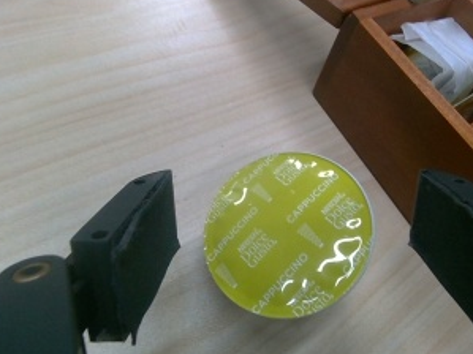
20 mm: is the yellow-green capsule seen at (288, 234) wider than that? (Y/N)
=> Y
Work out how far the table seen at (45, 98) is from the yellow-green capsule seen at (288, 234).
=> 123 mm
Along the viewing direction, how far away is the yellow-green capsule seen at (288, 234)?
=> 107 mm
